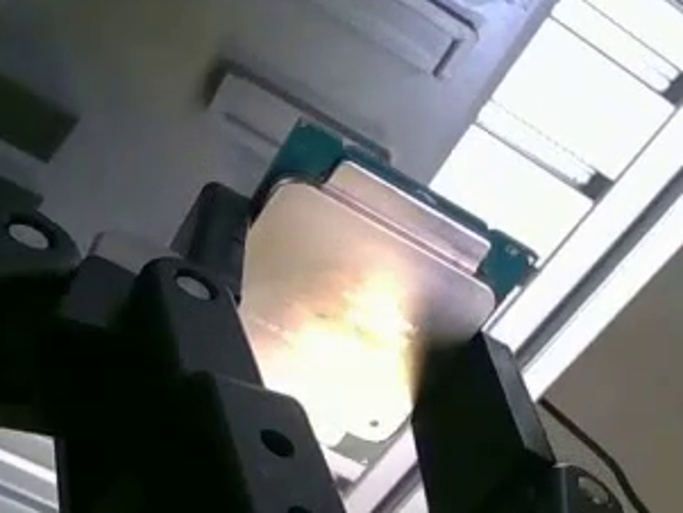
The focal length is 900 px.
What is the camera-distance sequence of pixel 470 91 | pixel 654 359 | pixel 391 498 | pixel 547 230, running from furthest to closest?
1. pixel 654 359
2. pixel 391 498
3. pixel 547 230
4. pixel 470 91

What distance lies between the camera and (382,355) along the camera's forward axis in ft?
0.485

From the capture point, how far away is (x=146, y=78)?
28.2 cm

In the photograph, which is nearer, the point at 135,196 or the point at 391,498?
the point at 135,196

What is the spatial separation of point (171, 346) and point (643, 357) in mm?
1350

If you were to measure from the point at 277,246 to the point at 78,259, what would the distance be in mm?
35

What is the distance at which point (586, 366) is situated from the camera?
1.360 meters

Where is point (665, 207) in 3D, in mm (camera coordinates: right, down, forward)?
(111, -16, 311)

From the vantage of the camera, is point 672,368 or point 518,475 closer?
point 518,475

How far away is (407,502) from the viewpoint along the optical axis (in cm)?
37.1

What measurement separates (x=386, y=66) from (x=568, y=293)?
0.114 metres

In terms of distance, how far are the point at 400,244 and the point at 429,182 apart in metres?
0.165

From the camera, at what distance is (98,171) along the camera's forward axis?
296 millimetres

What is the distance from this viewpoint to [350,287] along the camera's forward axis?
0.141 meters

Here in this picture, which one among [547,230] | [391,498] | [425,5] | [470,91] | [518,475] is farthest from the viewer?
[391,498]

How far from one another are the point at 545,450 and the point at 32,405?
0.226 feet

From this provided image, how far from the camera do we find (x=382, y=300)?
0.467 feet

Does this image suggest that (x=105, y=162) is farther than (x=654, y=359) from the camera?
No

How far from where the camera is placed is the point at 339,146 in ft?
0.451

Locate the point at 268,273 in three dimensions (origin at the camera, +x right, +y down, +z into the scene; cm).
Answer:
(-1.1, 0.3, 14.1)

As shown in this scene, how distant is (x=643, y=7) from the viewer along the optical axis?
11.06 inches

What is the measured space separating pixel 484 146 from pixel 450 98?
0.084ft

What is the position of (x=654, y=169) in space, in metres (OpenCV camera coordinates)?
(0.105, -0.029, 0.306)
